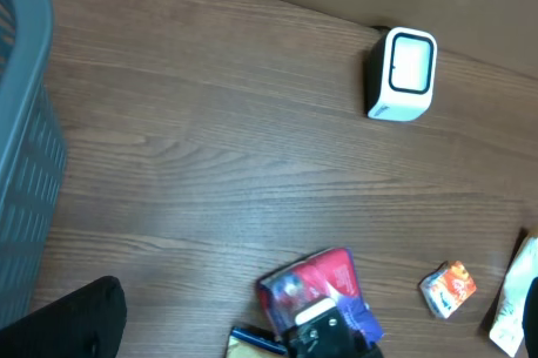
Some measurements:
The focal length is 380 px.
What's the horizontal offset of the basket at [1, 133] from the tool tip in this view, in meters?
Left by 0.168 m.

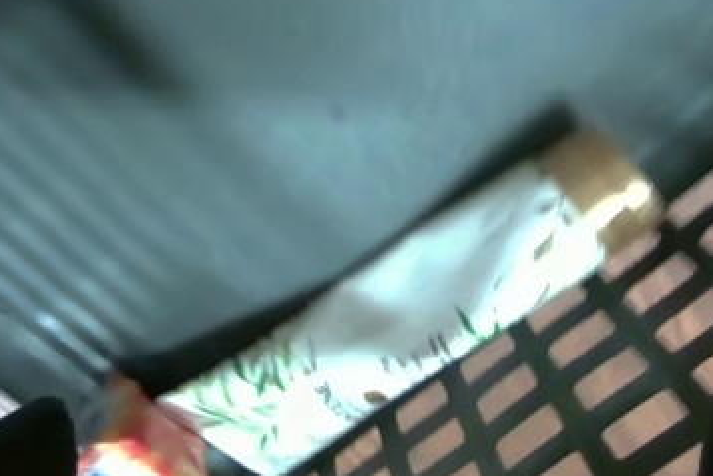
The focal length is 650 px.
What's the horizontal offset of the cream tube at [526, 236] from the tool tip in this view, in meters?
Right by 0.056 m.

